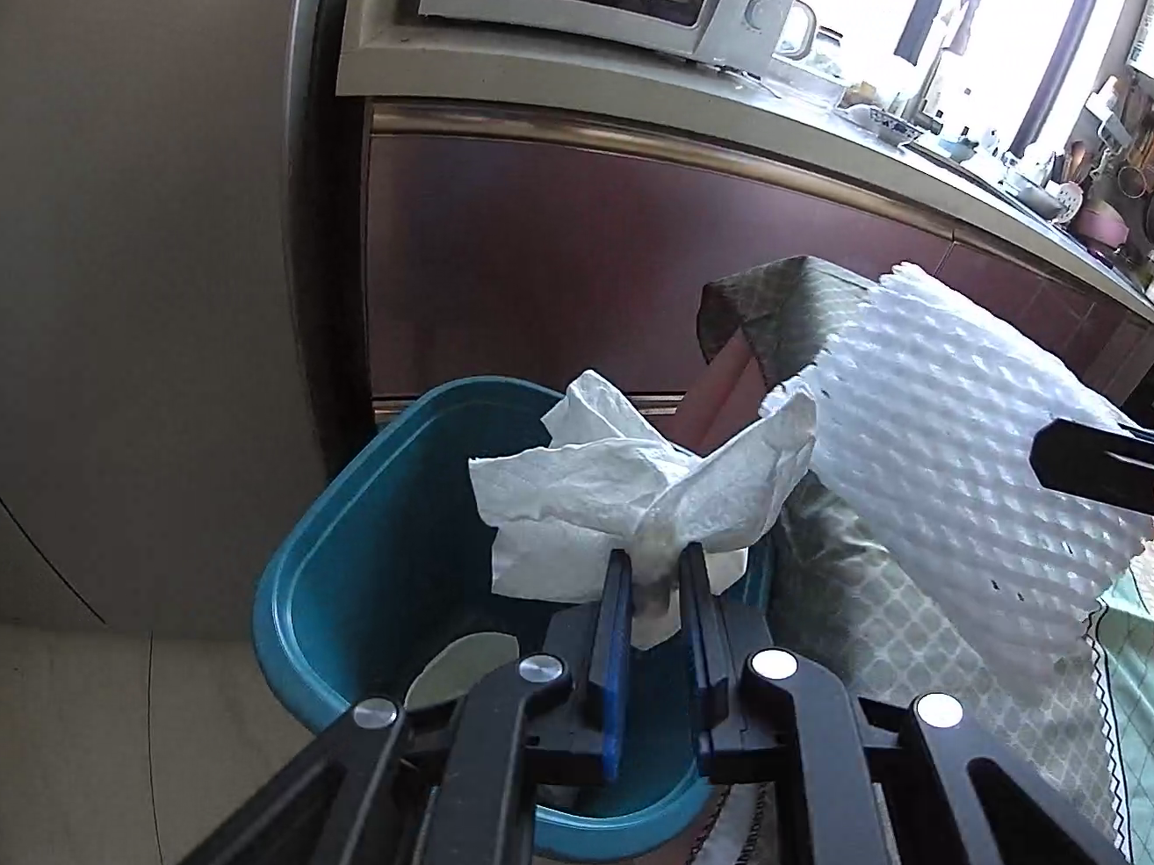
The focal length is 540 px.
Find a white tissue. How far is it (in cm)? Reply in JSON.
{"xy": [609, 486], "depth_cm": 12.9}
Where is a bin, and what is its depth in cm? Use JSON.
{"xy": [379, 577], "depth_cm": 24.7}
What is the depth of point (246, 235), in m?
0.28
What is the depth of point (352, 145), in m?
0.36
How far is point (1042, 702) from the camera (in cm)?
16.1
